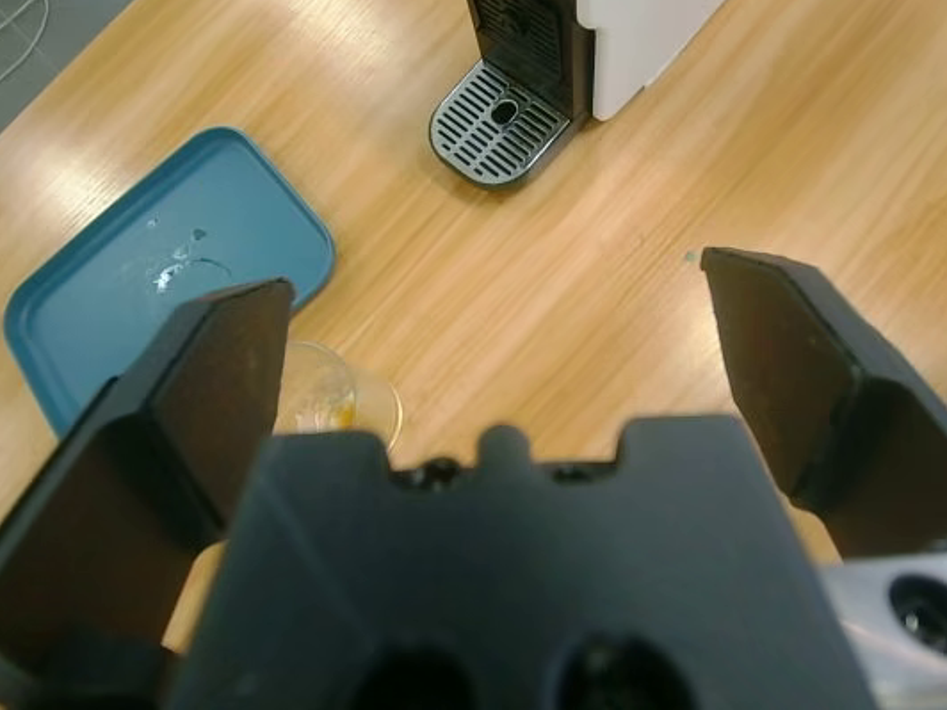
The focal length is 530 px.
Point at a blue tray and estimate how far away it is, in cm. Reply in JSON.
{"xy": [152, 271], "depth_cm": 40.1}
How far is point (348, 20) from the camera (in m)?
0.431
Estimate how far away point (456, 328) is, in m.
0.359
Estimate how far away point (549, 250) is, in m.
0.363
